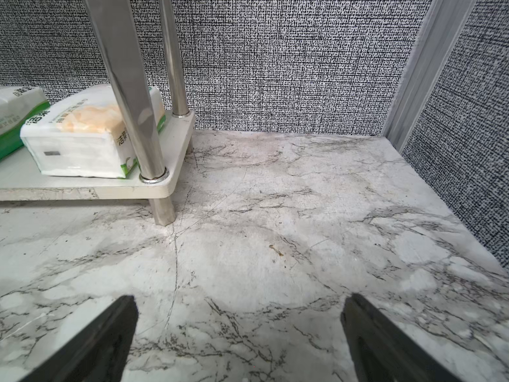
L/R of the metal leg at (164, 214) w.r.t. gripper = Left.
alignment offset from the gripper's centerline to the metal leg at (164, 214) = Left by 0.09 m / down by 0.06 m.
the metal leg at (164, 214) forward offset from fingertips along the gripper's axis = 0.15 m.
